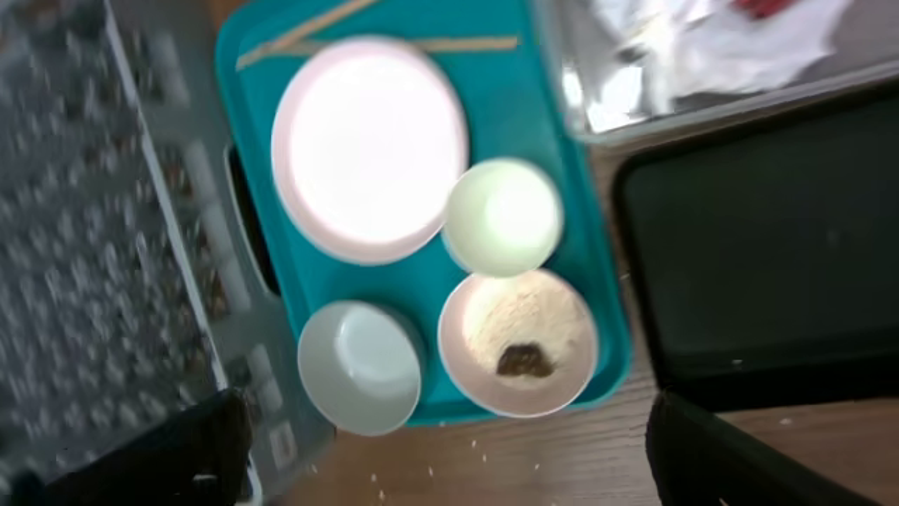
Q1. Which direction and how far sideways to align the fingertips with the bowl at column 360, row 352?
A1. 8.4 centimetres to the left

Q2. How far ahead of the fingertips, in the direction they point, is the teal tray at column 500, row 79?
A2. 31.1 centimetres

Q3. The teal tray is the target. How far do I shift sideways and vertically to align?
A3. 4.1 centimetres to the right / 4.5 centimetres up

